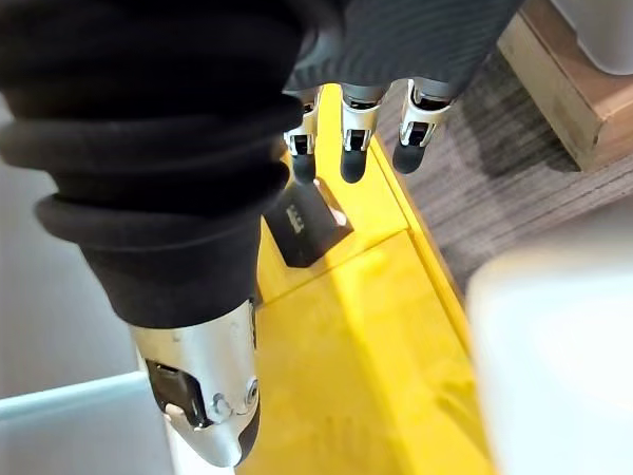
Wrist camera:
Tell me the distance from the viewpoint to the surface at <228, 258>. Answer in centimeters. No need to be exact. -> 5 centimeters
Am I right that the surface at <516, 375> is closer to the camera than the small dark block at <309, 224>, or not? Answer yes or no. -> yes
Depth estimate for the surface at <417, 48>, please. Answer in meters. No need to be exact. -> 0.07 meters
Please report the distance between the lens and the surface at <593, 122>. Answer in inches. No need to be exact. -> 16 inches
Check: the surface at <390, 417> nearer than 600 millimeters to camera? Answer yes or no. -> yes
